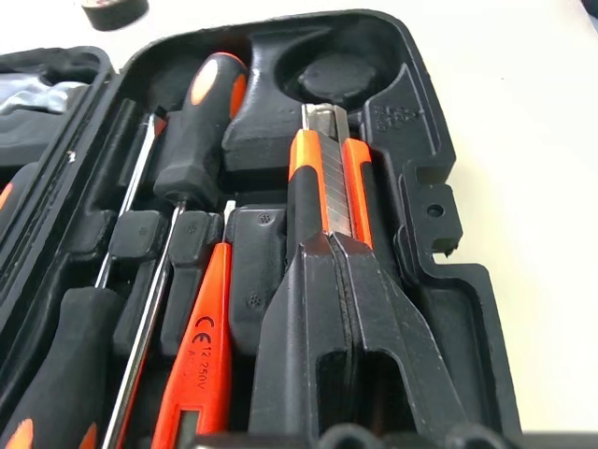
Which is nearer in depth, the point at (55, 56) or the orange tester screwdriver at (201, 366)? the orange tester screwdriver at (201, 366)
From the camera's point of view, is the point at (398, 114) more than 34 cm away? no
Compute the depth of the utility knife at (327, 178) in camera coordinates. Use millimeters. 120 mm
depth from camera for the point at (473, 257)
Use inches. 5.1 in
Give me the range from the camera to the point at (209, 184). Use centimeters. 14.2 cm
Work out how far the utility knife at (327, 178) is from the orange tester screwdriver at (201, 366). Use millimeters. 68 mm
